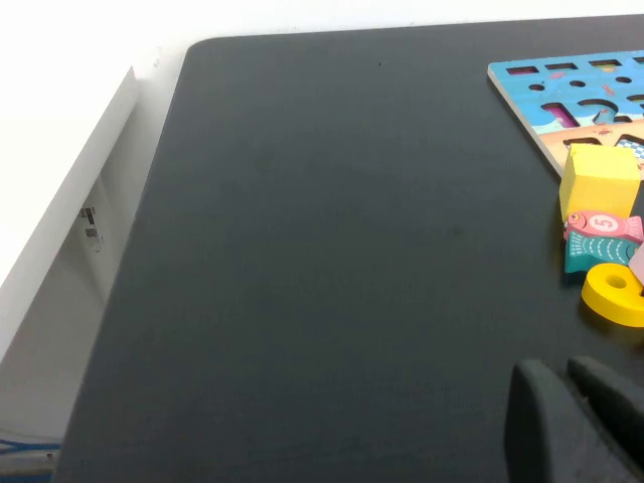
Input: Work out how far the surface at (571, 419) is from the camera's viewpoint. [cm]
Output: 8.9 centimeters
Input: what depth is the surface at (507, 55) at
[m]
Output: 0.506 meters
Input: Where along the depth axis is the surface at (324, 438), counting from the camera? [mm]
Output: 228 millimeters
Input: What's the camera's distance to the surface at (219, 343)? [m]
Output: 0.263 meters
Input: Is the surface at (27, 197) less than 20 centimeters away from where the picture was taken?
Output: no
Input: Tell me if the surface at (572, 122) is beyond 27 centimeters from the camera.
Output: yes
